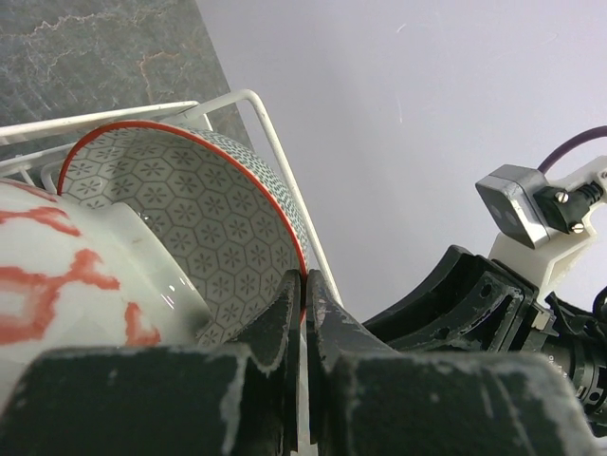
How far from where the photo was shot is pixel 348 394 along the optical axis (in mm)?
32

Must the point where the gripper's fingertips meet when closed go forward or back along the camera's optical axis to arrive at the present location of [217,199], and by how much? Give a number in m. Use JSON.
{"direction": "forward", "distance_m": 0.021}

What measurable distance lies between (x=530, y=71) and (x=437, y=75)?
0.413 feet

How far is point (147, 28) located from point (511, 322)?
40.5cm

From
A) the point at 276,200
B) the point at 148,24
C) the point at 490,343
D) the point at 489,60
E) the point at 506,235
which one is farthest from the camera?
the point at 489,60

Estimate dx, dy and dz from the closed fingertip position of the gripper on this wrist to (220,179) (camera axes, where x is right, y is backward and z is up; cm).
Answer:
(-3.7, -1.6, 4.1)

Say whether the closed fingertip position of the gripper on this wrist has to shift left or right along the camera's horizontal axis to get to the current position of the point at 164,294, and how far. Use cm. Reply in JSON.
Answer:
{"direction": "left", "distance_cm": 3.5}

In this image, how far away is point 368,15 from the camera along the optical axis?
516 mm

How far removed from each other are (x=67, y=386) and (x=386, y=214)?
59.9cm

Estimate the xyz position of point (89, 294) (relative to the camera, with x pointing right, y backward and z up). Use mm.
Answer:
(-45, -75, -14)

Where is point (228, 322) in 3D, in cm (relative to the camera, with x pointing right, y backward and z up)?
(-3.8, -17.5, -4.5)

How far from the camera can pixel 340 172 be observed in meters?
0.60

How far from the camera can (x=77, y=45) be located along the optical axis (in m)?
0.27

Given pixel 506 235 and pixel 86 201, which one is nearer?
pixel 86 201

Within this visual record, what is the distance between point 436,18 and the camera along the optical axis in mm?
505

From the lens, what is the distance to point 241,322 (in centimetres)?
17.4

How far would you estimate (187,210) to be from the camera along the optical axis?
173 mm

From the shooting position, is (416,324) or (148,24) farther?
(148,24)

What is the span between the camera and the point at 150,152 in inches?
6.16

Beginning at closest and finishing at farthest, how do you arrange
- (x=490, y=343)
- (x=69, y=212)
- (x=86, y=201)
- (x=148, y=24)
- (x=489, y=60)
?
(x=69, y=212) < (x=86, y=201) < (x=490, y=343) < (x=148, y=24) < (x=489, y=60)

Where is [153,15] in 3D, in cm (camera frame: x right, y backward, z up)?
(-16.4, -38.4, 22.2)

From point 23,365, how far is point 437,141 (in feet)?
1.89

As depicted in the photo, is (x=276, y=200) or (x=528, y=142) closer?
(x=276, y=200)

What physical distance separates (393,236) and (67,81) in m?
0.49

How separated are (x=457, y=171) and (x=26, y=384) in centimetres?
60.5

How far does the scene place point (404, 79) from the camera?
0.54 m

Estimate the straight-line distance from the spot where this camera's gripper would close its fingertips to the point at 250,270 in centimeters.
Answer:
3.6
